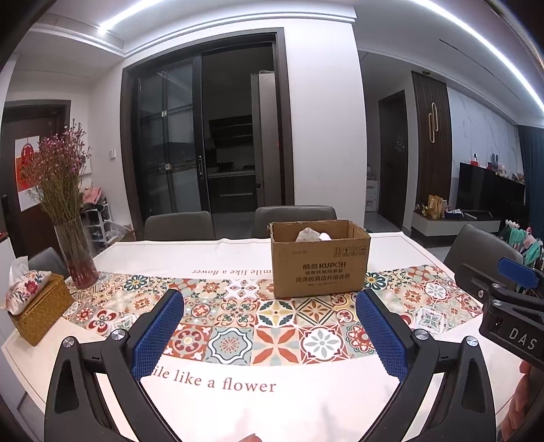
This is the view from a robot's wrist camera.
Is it the tiled tablecloth @ column 272, row 326 or the spot at column 174, row 247 that's closer to the camera? Answer in a sentence.
Answer:
Of the two, the tiled tablecloth @ column 272, row 326 and the spot at column 174, row 247, the one nearest the camera is the tiled tablecloth @ column 272, row 326.
Which is nearer in depth, the spot at column 214, row 96 or the open brown cardboard box @ column 319, row 268? Answer in a sentence.
Answer:
Checking the spot at column 214, row 96 against the open brown cardboard box @ column 319, row 268, the one with less depth is the open brown cardboard box @ column 319, row 268.
Range to the spot at column 102, row 329? No need to be exact. Answer in a sentence.
Answer:
In camera coordinates, the spot at column 102, row 329 has a depth of 0.36 m.
